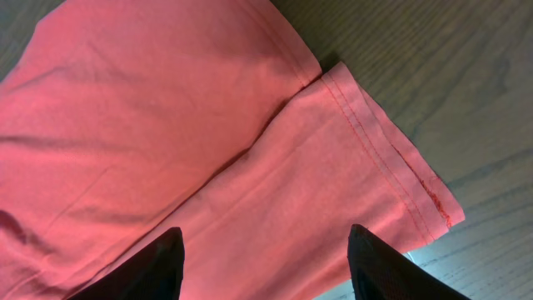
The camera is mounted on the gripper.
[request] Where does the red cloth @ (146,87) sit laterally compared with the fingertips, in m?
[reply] left: 0.105 m
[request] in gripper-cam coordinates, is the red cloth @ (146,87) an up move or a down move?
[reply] up
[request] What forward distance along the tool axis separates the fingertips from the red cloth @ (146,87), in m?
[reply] 0.168 m
